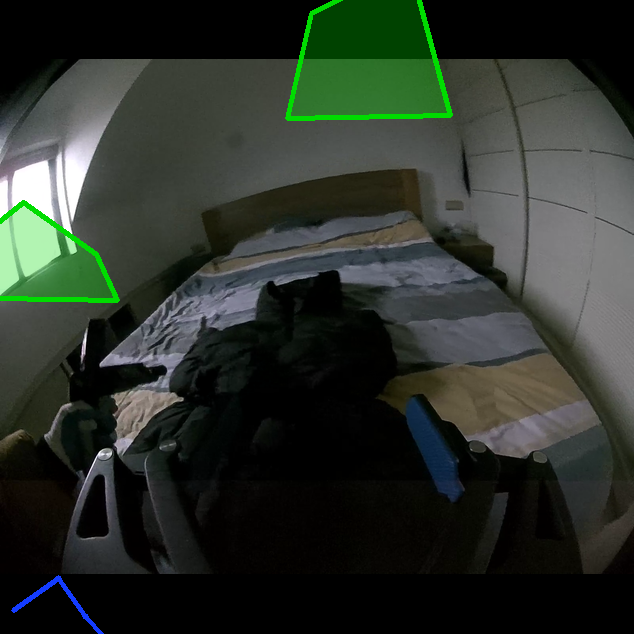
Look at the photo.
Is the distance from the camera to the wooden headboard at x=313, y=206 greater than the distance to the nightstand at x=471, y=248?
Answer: Yes
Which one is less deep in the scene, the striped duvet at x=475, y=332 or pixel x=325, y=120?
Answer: striped duvet at x=475, y=332
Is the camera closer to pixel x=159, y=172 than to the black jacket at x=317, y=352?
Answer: No
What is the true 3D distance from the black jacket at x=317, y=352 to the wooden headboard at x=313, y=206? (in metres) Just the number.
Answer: 1.68
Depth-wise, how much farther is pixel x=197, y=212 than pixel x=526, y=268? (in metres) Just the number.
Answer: 0.73
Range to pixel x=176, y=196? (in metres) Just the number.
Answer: 1.74
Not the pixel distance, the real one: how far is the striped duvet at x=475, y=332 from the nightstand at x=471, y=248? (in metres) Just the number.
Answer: 1.34
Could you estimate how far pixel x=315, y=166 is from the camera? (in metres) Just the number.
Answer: 1.63
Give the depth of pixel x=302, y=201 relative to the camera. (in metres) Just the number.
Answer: 1.75
